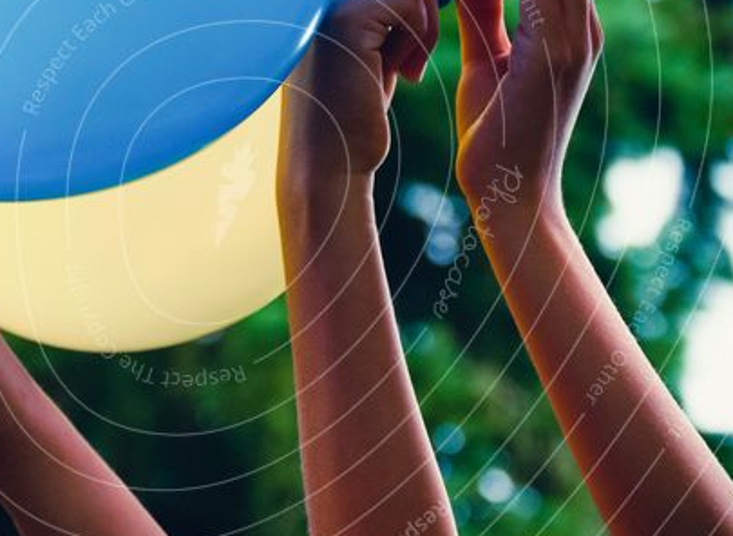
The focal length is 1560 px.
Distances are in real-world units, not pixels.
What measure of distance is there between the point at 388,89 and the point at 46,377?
0.91 meters

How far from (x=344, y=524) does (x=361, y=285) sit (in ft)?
0.50

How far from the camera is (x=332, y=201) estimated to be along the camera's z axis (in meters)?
1.02

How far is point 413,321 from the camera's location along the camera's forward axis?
191 centimetres

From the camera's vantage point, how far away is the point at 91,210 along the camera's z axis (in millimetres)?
997

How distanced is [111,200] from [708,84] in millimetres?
1236

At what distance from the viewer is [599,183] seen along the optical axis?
197 cm

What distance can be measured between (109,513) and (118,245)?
0.60ft

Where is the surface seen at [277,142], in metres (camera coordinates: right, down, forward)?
(-0.06, -0.08, 1.05)

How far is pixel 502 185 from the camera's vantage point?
1.06 meters

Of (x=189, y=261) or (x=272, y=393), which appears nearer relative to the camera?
(x=189, y=261)

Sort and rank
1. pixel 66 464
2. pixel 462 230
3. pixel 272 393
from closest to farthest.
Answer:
pixel 66 464, pixel 462 230, pixel 272 393

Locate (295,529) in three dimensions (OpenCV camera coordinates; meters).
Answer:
(-0.08, 0.31, 1.87)

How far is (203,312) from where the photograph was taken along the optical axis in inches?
42.1

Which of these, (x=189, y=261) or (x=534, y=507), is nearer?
(x=189, y=261)

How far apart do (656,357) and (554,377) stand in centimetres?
118

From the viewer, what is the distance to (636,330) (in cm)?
177

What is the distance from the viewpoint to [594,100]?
2100 mm

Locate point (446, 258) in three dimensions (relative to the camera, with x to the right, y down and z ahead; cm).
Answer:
(9, -1, 187)

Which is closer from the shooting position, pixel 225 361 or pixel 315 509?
pixel 315 509

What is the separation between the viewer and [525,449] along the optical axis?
195 centimetres

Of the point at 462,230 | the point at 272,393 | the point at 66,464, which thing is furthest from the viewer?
the point at 272,393

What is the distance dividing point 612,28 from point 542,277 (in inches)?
37.7
